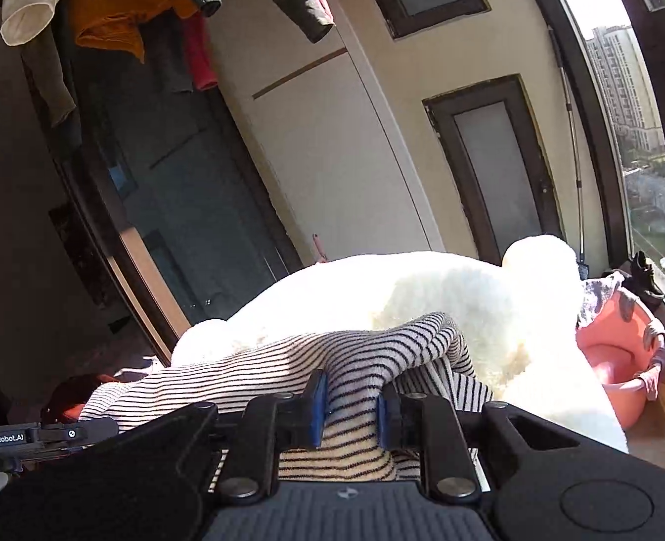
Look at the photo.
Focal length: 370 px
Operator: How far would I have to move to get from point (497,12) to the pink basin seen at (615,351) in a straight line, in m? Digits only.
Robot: 1.50
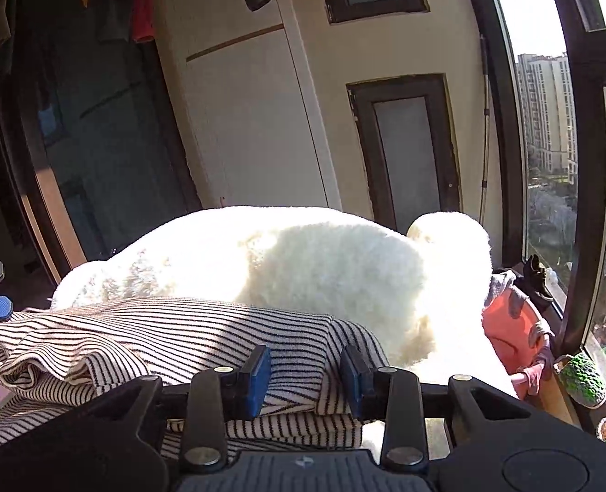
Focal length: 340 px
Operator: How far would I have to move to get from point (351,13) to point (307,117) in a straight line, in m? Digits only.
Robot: 0.57
